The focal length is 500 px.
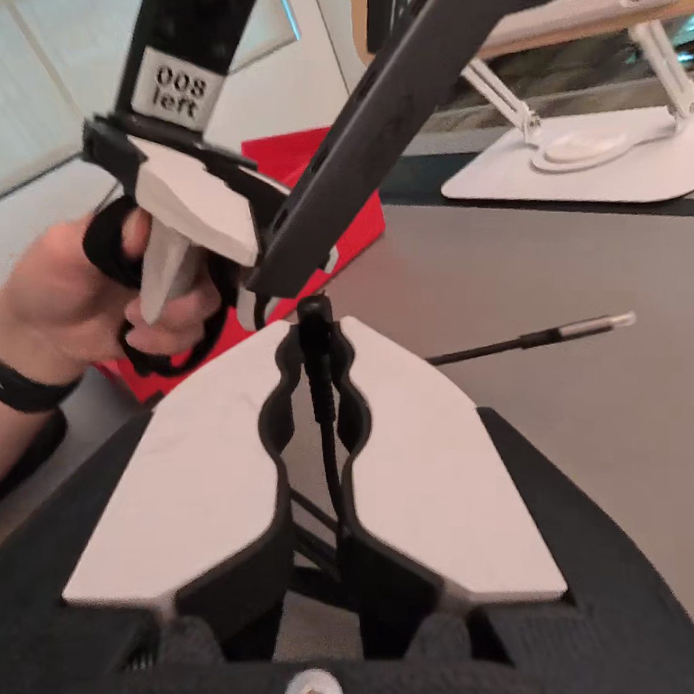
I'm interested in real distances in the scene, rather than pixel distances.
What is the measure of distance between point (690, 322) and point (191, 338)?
0.859 feet

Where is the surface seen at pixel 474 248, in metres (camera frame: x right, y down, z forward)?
(0.102, -0.080, 0.416)

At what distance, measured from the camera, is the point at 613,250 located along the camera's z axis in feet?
1.145

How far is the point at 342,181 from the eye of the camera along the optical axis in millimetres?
139

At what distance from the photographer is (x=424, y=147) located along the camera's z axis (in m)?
0.654

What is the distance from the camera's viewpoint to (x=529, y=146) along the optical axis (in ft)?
1.718

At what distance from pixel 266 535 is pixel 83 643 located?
25 mm

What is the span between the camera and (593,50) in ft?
10.783

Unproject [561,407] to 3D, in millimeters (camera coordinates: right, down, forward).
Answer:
(110, 31, 264)

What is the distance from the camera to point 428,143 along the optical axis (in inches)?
25.89

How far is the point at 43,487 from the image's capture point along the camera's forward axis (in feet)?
1.230

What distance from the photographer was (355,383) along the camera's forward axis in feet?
0.340

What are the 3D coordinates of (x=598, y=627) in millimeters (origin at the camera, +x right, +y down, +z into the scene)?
(30, 34, 62)

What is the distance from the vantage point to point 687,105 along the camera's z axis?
0.414 metres
